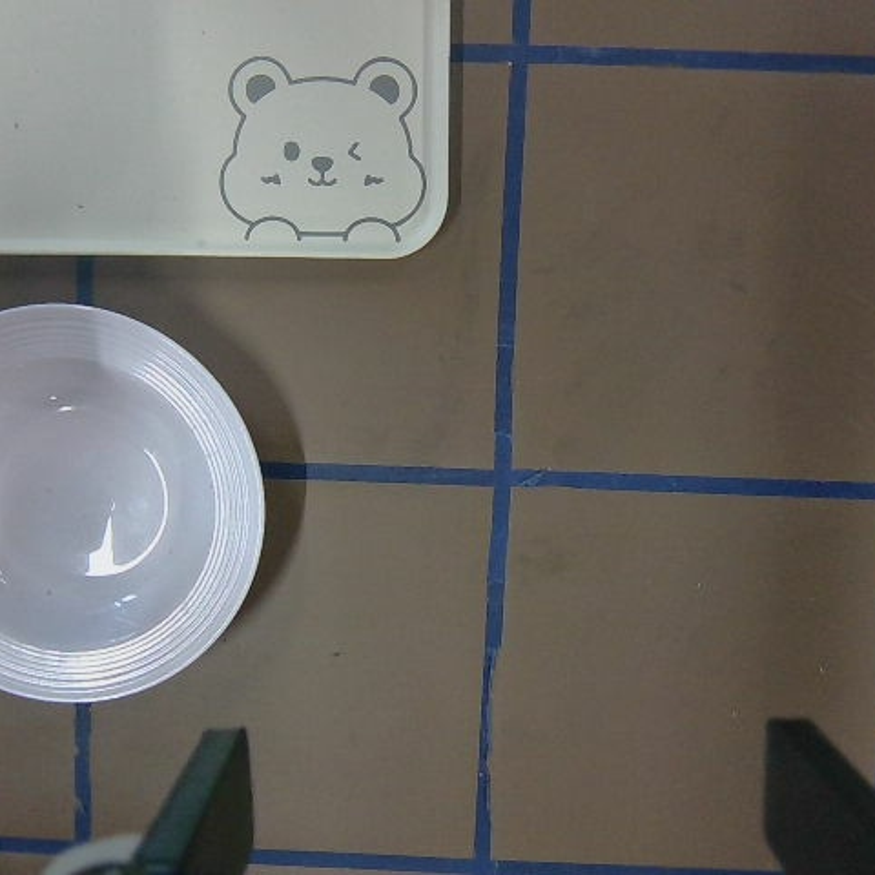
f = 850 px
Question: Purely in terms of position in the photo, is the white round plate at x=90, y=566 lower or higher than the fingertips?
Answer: The white round plate at x=90, y=566 is higher in the photo.

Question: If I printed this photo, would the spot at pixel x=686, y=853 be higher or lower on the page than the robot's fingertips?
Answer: In the photo, the spot at pixel x=686, y=853 appears lower than the robot's fingertips.

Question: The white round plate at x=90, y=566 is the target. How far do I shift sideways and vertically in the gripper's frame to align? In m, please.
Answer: Shift 0.218 metres to the left and 0.055 metres down.

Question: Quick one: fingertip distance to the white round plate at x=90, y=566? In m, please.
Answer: Around 0.401 metres, I'd say.

